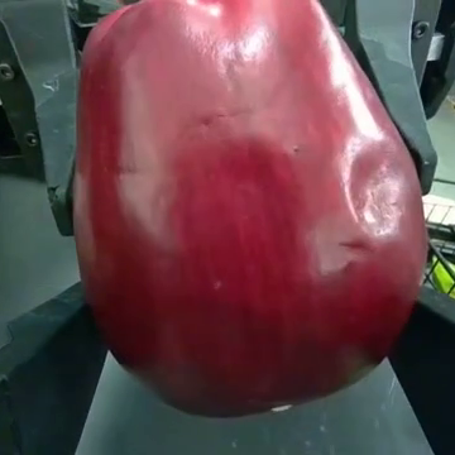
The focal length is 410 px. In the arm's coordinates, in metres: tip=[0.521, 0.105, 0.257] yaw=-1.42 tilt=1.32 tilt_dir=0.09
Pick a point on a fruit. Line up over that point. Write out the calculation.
Fruit: at (243, 216)
Where the gripper would land: (255, 293)
Error right in the picture ≈ -0.015 m
Error up in the picture ≈ -0.022 m, ignoring height (the point only appears above the landing spot because of the viewpoint)
Picture right, in the arm's axes = (cos(yaw), sin(yaw)) = (cos(-1.42), sin(-1.42)) = (0.150, -0.989)
Picture up, in the arm's axes = (-sin(yaw), cos(yaw)) = (0.989, 0.150)
Move = error right × picture right + error up × picture up = -0.015 × (0.150, -0.989) + (-0.022) × (0.989, 0.150) = (-0.024, 0.012) m
Goal = tip + move = (0.521, 0.105) + (-0.024, 0.012) = (0.497, 0.117) m
Length of the move = √((-0.024)² + 0.012²) = 0.027 m
Already lined up (within 0.02 m)? 0.027 ≥ 0.02, so no
